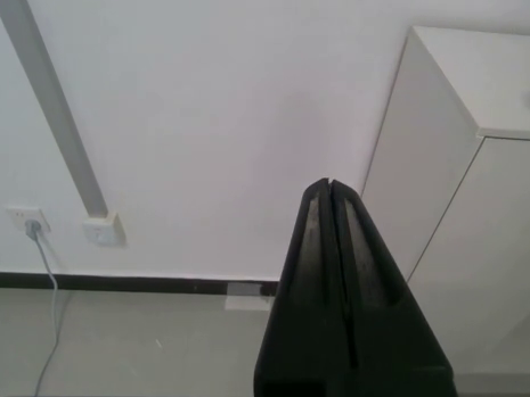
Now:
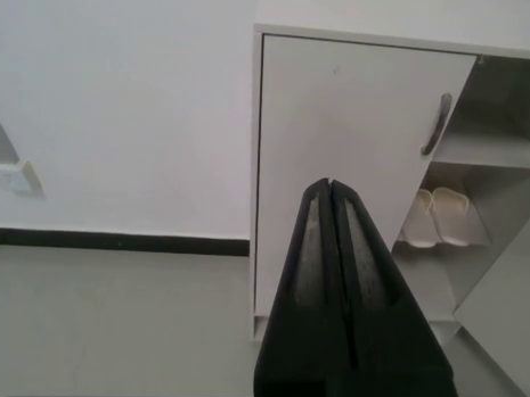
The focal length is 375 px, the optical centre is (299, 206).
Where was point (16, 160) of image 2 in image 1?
[106, 214]
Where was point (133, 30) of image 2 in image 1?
[252, 90]
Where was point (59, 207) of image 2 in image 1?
[142, 255]
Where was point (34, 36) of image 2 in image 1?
[148, 99]
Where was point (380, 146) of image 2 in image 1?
out of view
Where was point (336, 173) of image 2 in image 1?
[502, 255]
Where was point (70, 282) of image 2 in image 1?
[152, 330]
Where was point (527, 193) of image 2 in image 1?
out of view
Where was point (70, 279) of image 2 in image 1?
[151, 327]
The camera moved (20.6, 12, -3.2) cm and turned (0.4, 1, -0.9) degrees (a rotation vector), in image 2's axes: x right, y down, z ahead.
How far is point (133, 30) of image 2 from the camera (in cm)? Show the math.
Same point in image 1: (252, 90)
Lens distortion: small
Corrected for the turn = (252, 90) rotated by (-0.4, -1, 0.9) degrees = (247, 92)
Shift in x = 247 - 133 = 114 px
Pixels from centre = 247 - 299 = -52 px
Depth = (focal length × move right - pixels from centre × move ahead) / shift = (375 × 20.6 - (-52) × (-3.2)) / 114 = (7725 - 166.4) / 114 = 7558.6 / 114 = 66.3 cm
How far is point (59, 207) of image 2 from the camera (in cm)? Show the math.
Same point in image 1: (142, 255)
Lens distortion: small
Corrected for the turn = (142, 255) rotated by (-0.4, -1, 0.9) degrees = (133, 255)
Shift in x = 133 - 59 = 74 px
Pixels from centre = 133 - 299 = -166 px
Depth = (focal length × move right - pixels from centre × move ahead) / shift = (375 × 20.6 - (-166) × (-3.2)) / 74 = (7725 - 531.2) / 74 = 7193.8 / 74 = 97.2 cm
